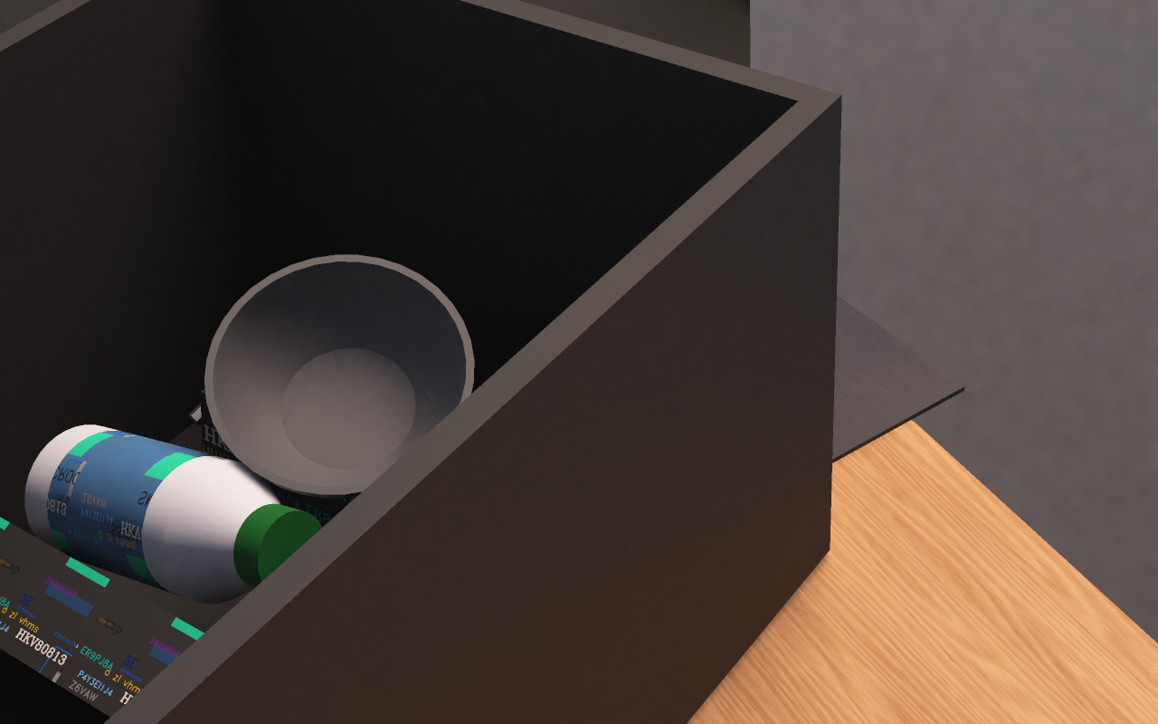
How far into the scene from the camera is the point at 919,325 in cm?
139.2

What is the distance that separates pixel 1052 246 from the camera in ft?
3.944

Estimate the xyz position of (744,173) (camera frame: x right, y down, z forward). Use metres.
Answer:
(0.053, -0.061, 0.585)

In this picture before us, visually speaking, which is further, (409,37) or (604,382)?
(409,37)

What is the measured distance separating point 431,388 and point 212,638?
0.245 m

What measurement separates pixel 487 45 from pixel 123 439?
20.2 centimetres

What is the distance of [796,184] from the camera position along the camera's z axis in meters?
0.612

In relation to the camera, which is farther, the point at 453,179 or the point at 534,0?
the point at 534,0

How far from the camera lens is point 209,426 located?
2.577ft

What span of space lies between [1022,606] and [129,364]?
1.294ft

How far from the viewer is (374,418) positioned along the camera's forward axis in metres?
0.679

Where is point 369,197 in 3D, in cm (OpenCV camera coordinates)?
(-9.2, -7.2, 79.4)

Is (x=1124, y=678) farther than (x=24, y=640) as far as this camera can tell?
Yes

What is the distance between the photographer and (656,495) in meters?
0.603

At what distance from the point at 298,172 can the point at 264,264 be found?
0.056 meters

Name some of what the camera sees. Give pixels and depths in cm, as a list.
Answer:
- bowl (336,372): 68.8 cm

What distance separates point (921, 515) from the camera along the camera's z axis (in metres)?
0.772

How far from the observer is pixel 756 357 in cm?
63.2
